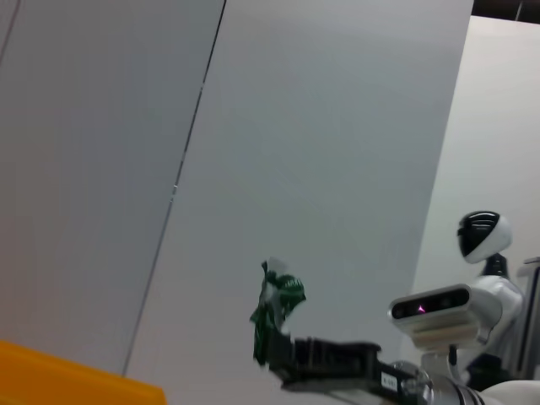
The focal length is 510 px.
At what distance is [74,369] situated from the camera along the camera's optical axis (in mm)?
498

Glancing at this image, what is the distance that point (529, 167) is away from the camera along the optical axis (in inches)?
115.77

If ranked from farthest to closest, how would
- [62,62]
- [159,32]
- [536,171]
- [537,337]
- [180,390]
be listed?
[536,171], [537,337], [180,390], [159,32], [62,62]

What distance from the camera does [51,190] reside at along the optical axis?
57.3cm

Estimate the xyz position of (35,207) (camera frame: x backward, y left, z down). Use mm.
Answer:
(-554, 245, 4)

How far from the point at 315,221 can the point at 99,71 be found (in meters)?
0.382

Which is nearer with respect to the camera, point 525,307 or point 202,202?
point 202,202

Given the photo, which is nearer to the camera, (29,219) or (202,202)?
(29,219)

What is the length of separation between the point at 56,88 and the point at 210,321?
42.6 cm

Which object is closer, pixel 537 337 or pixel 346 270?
pixel 346 270

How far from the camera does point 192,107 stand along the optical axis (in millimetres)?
857

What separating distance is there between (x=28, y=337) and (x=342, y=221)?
1.501 feet

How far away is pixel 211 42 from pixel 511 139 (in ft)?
8.508

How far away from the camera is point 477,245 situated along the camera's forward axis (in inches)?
78.08

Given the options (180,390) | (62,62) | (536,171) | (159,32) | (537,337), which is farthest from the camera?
(536,171)

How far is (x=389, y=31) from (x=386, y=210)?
0.292 metres

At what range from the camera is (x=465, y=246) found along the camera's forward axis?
201.4 cm

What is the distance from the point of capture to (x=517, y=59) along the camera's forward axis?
121.13 inches

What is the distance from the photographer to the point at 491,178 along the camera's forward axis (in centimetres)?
296.5

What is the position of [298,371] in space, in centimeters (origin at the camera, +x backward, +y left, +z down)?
(-36.9, -2.4, 12.0)

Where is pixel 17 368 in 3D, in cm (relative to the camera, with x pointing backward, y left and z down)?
(-49.8, 23.7, 15.7)

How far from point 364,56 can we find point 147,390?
0.603 metres

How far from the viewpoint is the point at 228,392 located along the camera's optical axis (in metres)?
0.785
